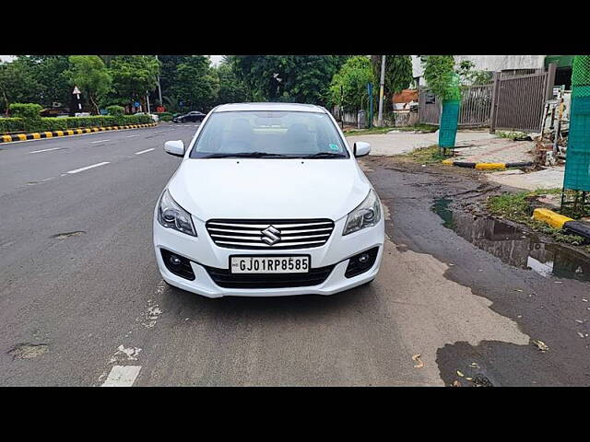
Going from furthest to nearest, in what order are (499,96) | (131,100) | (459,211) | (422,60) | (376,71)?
(131,100) → (376,71) → (499,96) → (422,60) → (459,211)

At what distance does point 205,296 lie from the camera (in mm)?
3281

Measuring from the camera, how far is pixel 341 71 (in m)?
32.2

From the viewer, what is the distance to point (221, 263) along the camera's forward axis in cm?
314

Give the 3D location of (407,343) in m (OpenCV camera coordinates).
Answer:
(0.72, 0.79, 3.03)

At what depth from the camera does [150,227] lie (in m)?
5.76

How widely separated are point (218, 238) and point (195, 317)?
64 cm

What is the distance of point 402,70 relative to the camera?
27.3 meters

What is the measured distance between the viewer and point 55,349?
2953mm

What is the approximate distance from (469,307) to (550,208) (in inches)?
133

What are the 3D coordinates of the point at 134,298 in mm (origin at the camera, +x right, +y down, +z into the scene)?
(-1257, 609, 3709)

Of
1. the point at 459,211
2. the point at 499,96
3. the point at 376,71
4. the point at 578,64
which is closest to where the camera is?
the point at 578,64

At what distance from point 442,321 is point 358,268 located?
693 millimetres

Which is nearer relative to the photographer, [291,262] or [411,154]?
[291,262]

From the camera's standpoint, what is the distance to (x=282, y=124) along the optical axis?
4.79 metres

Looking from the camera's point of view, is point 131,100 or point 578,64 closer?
point 578,64

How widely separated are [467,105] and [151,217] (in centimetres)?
1703

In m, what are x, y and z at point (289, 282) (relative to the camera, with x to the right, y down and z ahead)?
(-0.03, 0.41, 3.21)

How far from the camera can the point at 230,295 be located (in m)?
3.22

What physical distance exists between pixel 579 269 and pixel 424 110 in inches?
851

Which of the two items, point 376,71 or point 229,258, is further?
point 376,71

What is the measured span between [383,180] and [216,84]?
62.0 meters

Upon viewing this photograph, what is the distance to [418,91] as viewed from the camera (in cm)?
2527
